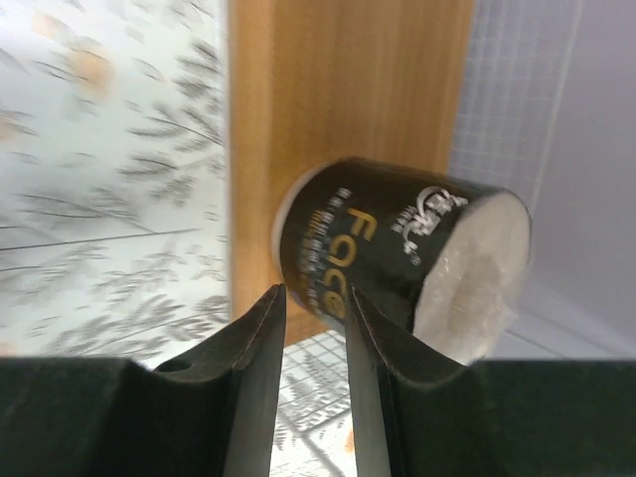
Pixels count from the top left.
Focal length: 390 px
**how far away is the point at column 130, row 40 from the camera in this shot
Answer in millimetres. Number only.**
166

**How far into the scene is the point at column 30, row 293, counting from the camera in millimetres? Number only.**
170

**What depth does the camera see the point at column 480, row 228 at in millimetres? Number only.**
162

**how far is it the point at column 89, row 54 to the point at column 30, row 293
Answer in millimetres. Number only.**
106

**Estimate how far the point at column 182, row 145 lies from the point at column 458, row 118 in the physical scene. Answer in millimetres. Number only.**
221

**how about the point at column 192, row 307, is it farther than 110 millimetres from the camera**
Yes

